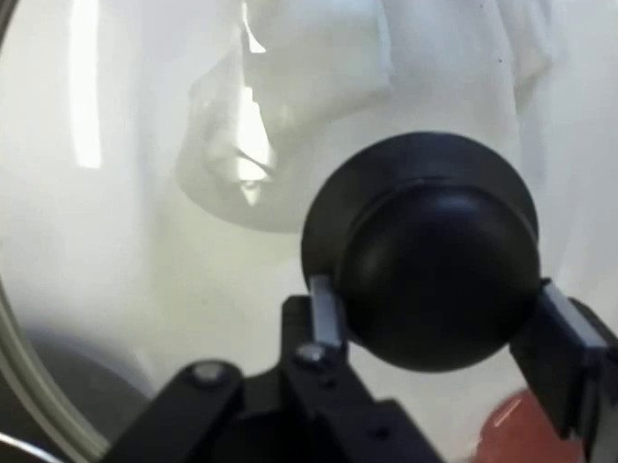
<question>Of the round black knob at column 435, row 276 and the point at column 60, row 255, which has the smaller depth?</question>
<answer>the round black knob at column 435, row 276</answer>
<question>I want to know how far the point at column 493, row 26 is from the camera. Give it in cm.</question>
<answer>31.2cm</answer>
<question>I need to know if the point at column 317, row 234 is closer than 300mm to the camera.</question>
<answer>yes</answer>
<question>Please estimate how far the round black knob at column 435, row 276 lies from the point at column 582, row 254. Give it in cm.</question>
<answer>22.0cm</answer>
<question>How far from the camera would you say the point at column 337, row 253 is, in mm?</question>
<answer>160mm</answer>
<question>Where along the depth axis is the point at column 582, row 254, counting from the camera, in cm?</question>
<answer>34.1cm</answer>
